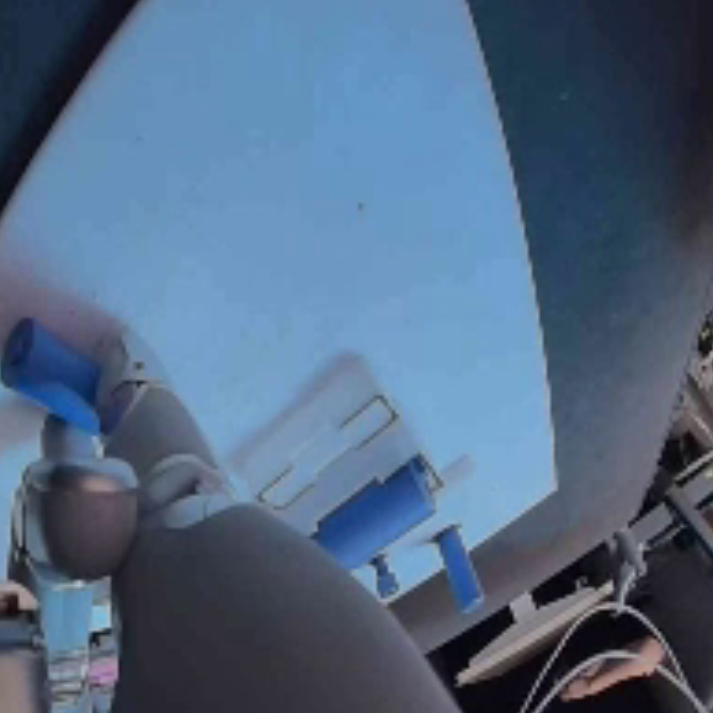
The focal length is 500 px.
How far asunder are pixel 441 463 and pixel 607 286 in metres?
0.106

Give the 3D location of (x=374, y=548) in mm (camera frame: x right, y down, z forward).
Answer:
(9, 63, 203)

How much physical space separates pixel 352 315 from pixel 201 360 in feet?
0.158

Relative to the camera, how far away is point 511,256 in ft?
0.588

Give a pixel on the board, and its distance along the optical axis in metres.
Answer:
(308, 153), 0.117 metres

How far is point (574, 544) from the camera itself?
61.8cm

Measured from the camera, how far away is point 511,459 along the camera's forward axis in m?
0.301

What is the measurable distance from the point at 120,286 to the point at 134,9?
5.2 cm

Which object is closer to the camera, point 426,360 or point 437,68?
point 437,68

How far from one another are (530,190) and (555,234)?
0.028 metres

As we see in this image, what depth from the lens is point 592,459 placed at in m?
0.401

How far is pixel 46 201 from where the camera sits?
0.292 feet

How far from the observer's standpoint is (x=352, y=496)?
198 mm

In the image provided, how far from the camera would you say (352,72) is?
0.111 m

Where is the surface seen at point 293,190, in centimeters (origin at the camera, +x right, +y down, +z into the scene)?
(-1.4, -3.2, 12.1)

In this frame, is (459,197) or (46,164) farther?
(459,197)

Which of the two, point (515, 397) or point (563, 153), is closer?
point (563, 153)

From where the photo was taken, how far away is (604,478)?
460mm
